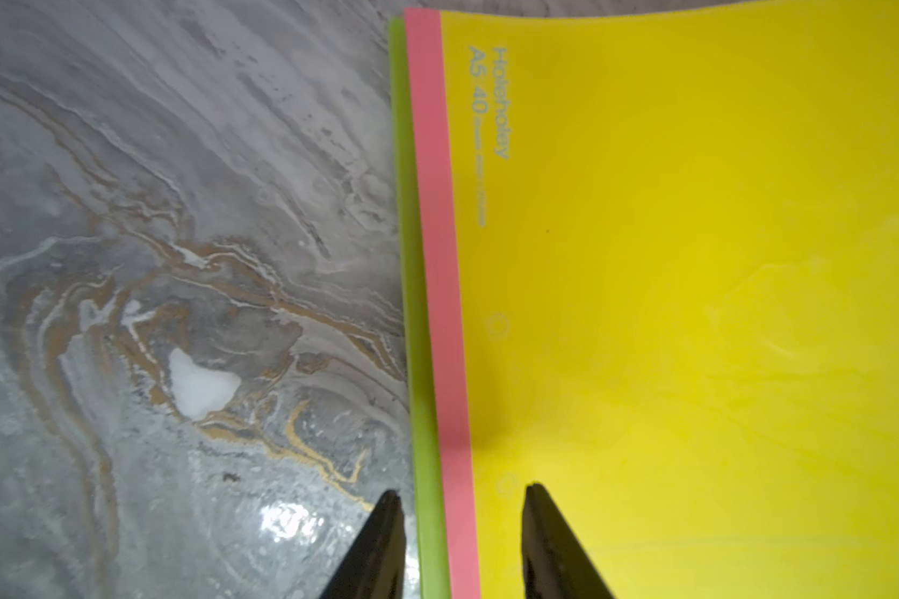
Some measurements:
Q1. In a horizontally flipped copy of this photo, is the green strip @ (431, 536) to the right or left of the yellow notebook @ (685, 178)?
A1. right

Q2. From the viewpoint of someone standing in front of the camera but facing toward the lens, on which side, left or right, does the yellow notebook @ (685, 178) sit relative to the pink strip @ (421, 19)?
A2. left

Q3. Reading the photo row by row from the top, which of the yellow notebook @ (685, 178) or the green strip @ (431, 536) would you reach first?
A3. the yellow notebook

